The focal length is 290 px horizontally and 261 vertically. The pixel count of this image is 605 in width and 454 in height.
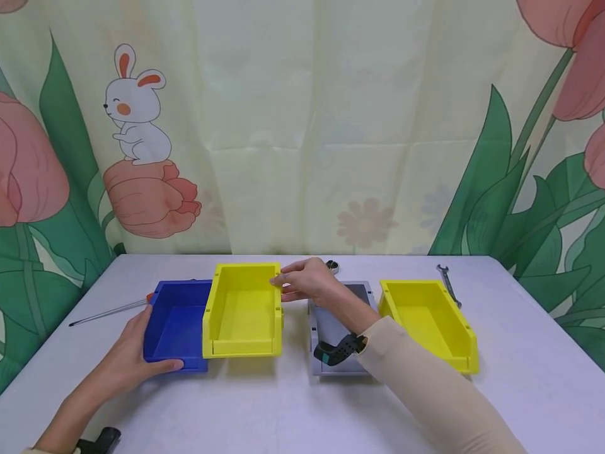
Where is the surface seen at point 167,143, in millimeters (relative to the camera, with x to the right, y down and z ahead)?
(-294, -200, 626)

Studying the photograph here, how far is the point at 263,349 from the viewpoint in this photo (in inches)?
17.94

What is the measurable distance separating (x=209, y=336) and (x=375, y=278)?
0.42 m

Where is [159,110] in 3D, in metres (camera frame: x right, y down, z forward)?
(-0.292, -0.263, 0.588)

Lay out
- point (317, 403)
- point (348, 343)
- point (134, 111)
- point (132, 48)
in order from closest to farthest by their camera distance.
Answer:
point (348, 343), point (317, 403), point (132, 48), point (134, 111)

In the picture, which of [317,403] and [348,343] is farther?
[317,403]

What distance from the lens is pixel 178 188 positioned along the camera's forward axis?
0.69m

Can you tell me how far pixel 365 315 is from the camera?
1.359ft

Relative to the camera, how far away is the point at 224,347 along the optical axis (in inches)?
17.79

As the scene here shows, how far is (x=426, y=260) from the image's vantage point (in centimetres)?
78.6

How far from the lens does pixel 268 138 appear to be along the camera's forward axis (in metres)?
0.61

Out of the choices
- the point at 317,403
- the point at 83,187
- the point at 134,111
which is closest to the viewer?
the point at 317,403

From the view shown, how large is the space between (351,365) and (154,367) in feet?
0.98

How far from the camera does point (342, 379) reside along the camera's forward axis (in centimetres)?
49.7

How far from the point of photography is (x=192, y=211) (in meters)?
0.74

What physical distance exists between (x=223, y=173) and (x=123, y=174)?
0.23 m

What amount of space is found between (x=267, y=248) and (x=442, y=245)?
0.46m

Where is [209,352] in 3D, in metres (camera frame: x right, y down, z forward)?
(-0.146, 0.216, 0.450)

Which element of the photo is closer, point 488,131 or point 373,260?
point 488,131

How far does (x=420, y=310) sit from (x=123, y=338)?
55.3cm

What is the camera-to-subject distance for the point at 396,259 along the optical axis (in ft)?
2.61

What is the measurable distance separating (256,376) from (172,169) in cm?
51.0
